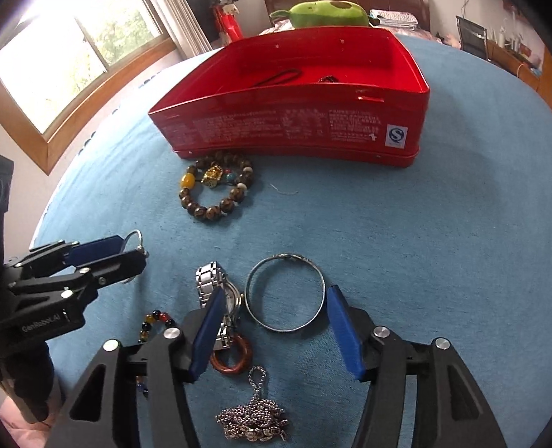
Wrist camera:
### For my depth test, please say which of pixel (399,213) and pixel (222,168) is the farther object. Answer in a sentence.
Pixel (222,168) is the more distant one.

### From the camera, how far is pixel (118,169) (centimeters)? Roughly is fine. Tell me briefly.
28 centimetres.

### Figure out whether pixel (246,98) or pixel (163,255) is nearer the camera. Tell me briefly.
Pixel (246,98), by the look of it.

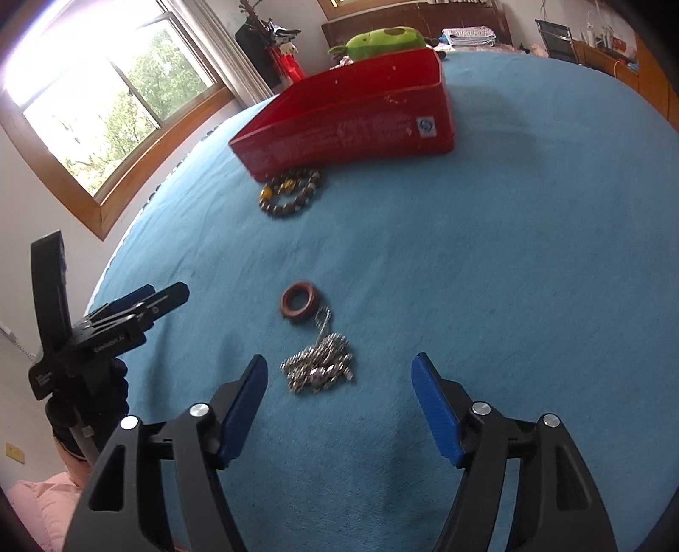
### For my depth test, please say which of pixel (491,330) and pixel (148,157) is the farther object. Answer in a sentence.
Pixel (148,157) is the more distant one.

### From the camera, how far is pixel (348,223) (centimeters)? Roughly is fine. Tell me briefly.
20 centimetres.

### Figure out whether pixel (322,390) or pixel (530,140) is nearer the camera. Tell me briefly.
Pixel (322,390), by the look of it.

